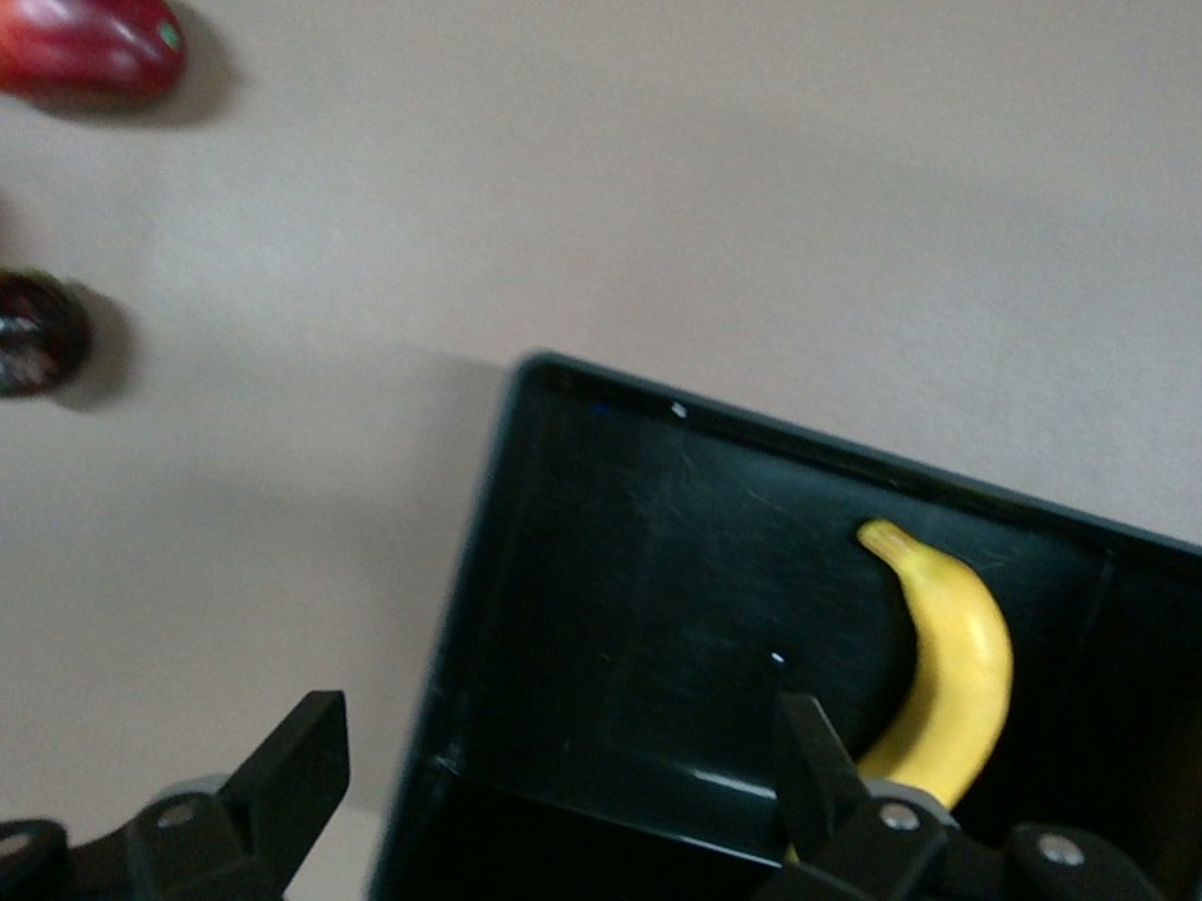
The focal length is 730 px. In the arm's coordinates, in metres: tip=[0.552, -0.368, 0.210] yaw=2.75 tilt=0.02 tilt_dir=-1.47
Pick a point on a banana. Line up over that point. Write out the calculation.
Banana: pixel (936, 746)
Going straight down, the gripper lands at: (592, 551)
Offset right in the image ≈ 0.162 m
Offset up in the image ≈ -0.089 m
Image right, in the arm's axes = (cos(yaw), sin(yaw)) = (cos(2.75), sin(2.75)) = (-0.924, 0.382)
Image up, in the arm's axes = (-sin(yaw), cos(yaw)) = (-0.382, -0.924)
Move = offset right * image right + offset up * image up = 0.162 * (-0.924, 0.382) + (-0.089) * (-0.382, -0.924) = (-0.116, 0.144) m
Target = tip + move = (0.552, -0.368) + (-0.116, 0.144) = (0.436, -0.224) m
Distance to move = sqrt((-0.116)^2 + 0.144^2) = 0.185 m
Lined up before moving (within 0.02 m)? 0.185 >= 0.02, so no
